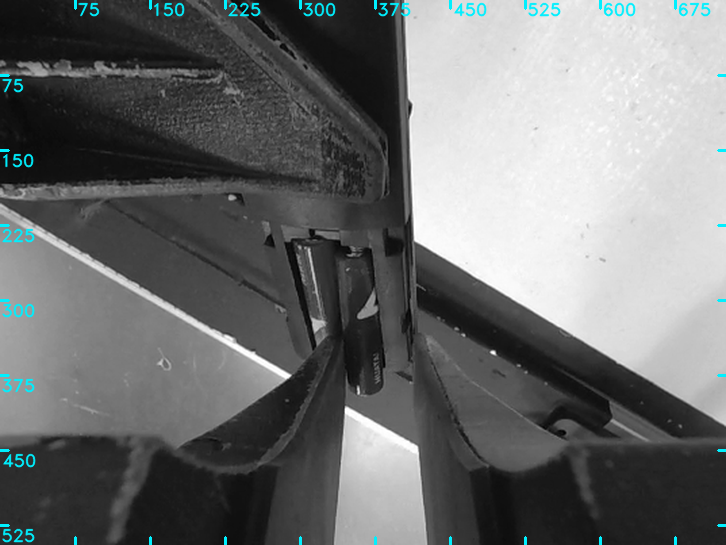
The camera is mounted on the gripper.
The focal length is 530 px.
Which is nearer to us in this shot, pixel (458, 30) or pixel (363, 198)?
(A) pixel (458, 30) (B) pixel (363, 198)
B

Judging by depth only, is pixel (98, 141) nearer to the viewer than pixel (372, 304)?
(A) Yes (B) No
A

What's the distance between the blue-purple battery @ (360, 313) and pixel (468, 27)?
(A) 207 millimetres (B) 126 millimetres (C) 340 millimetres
A

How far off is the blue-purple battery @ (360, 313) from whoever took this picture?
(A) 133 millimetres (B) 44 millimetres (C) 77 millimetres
A

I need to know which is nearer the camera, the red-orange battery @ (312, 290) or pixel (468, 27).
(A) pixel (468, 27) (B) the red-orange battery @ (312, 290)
B

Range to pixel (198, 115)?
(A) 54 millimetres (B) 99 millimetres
B

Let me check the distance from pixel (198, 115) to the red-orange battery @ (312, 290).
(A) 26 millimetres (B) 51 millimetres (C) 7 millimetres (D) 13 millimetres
B

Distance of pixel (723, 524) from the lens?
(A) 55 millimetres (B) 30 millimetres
B

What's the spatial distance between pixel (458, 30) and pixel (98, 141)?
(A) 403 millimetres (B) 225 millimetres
B

